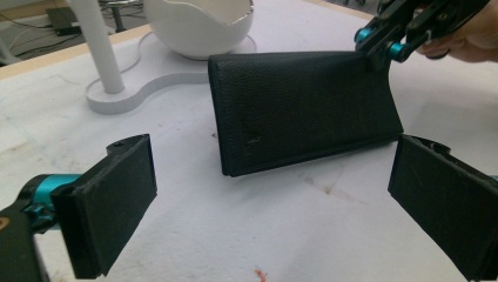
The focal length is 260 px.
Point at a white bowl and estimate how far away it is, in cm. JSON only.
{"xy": [201, 27], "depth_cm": 28.1}
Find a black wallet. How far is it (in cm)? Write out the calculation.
Pixel: (304, 108)
Opposite edges: (298, 53), (313, 158)
Span in the image = √((313 - 298)² + (158 - 53)²) = 106 px
Physical span ≈ 9.3 cm
Depth = focal length · physical span / span in the image = 260 · 9.3 / 106 = 22.8 cm
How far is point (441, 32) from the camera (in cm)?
23.6
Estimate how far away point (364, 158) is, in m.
0.253
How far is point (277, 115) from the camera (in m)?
0.213
